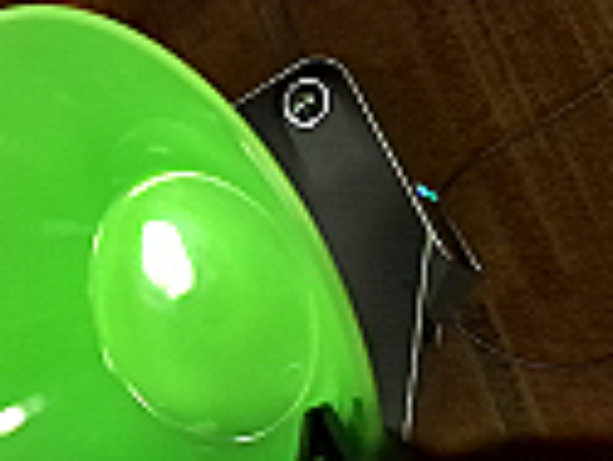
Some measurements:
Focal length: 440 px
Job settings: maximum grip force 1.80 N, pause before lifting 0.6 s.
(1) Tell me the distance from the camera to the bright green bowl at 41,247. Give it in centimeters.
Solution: 17.1 cm
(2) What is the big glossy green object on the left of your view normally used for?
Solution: Holding or serving food
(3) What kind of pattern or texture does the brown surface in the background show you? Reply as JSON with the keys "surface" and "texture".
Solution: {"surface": "brown background", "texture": "streaky, wood-like grain"}
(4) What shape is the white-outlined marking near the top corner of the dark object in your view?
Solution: A circle
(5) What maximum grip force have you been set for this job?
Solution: My maximum grip force is set to 1.80 N.
